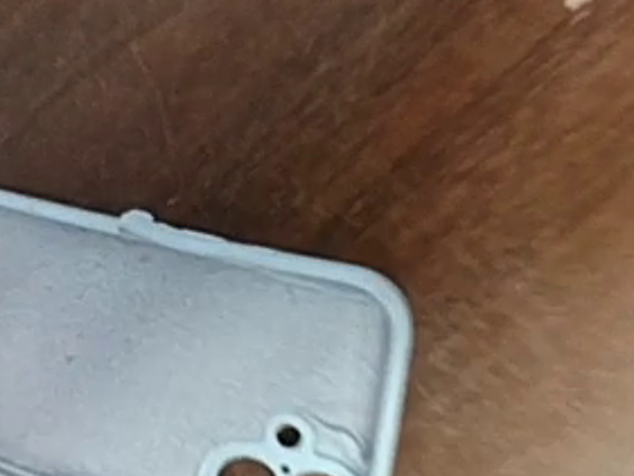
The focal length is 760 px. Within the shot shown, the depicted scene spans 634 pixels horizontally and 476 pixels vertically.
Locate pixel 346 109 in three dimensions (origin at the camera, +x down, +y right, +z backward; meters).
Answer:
(-0.030, 0.007, -0.173)

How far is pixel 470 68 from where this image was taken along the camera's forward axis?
6.54 inches

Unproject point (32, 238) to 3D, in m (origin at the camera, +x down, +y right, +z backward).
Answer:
(0.001, -0.075, -0.192)

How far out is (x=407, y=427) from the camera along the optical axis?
0.175 meters

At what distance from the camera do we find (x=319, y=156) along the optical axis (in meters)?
0.175

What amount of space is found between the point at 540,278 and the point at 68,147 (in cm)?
12.1

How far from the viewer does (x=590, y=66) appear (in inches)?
6.30

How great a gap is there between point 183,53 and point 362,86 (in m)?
0.046

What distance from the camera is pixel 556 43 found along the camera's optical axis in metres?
0.161

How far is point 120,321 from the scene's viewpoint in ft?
0.611

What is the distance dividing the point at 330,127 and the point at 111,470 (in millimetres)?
105

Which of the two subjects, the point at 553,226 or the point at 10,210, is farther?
the point at 10,210

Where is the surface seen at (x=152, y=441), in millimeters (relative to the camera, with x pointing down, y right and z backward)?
(51, -42, -186)

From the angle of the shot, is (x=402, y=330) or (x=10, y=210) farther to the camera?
(x=10, y=210)

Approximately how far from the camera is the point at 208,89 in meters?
0.180

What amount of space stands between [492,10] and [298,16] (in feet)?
0.150

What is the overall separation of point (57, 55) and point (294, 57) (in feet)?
0.215

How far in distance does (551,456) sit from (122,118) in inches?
5.20

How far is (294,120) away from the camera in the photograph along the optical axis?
17.6cm

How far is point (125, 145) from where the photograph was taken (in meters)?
0.186
